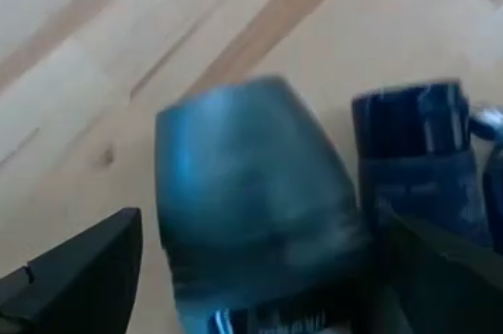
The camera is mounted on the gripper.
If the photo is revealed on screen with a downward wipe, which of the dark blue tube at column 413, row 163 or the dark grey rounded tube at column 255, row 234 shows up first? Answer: The dark blue tube.
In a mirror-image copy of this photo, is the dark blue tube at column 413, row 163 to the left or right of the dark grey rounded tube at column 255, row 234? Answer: Left.
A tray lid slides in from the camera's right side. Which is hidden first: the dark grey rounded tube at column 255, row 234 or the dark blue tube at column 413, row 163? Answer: The dark blue tube.
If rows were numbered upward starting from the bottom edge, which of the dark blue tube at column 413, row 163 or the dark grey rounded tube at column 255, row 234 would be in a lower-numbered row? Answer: The dark grey rounded tube.
